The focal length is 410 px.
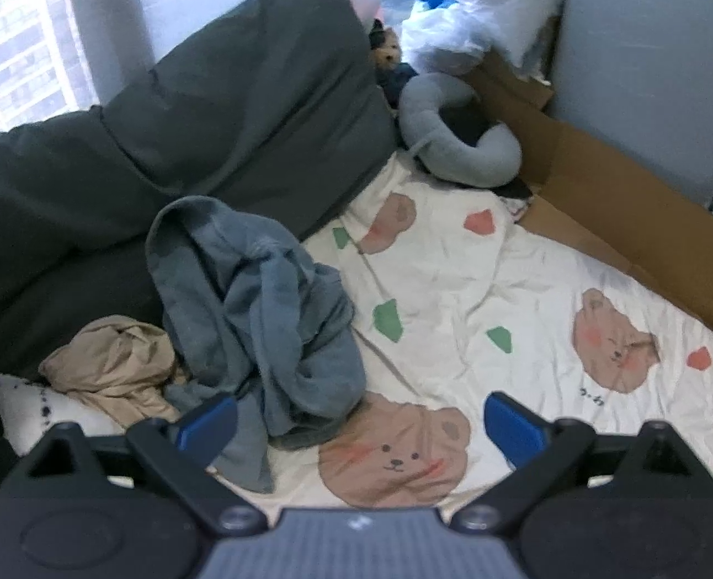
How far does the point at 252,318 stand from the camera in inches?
19.48

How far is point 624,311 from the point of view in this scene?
677 millimetres

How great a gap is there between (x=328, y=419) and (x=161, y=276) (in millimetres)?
307

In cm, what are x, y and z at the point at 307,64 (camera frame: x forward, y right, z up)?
(60.1, -8.3, 37.5)

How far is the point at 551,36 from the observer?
0.69 m

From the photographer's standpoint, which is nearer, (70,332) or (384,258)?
(70,332)

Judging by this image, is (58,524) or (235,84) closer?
(58,524)

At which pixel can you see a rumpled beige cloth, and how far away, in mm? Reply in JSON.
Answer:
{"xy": [110, 370], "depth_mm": 473}

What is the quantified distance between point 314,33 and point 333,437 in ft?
2.12

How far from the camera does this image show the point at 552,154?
841 millimetres

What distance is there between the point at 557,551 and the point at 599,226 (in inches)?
38.60

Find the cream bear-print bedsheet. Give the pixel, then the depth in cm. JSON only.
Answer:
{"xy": [530, 309], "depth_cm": 68.8}

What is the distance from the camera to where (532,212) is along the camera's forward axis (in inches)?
35.17

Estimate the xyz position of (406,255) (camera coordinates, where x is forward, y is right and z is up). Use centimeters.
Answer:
(75.5, 9.4, 6.4)

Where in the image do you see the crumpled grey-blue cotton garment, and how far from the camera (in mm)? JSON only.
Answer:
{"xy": [259, 320], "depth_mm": 487}

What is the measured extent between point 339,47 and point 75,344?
63.7 cm

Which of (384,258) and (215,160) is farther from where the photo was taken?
(384,258)

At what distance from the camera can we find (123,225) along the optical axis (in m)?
0.51

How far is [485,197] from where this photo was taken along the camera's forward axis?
0.79 metres

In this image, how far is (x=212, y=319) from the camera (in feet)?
1.78
